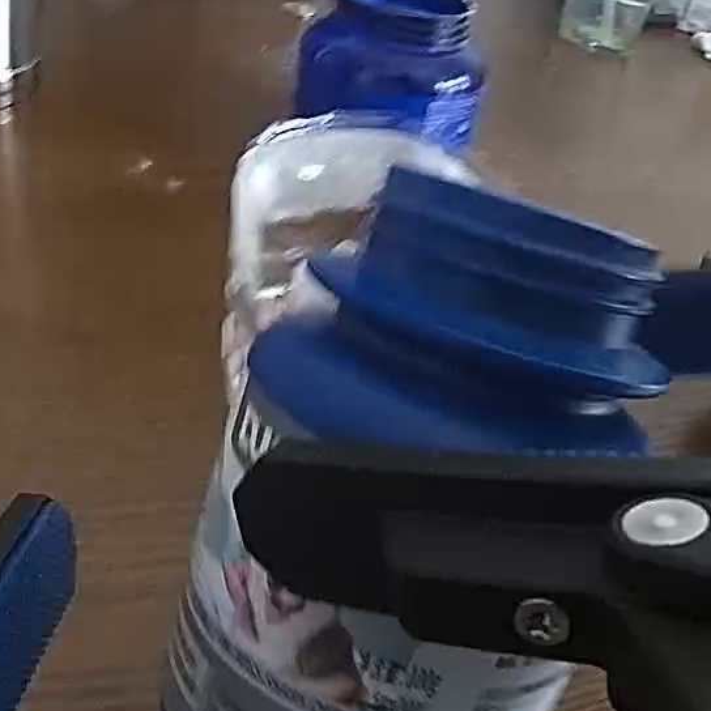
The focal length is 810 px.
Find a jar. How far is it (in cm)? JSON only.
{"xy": [395, 46], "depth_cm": 33.3}
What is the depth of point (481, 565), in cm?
6.4
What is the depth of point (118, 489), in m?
0.212
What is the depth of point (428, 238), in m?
0.094
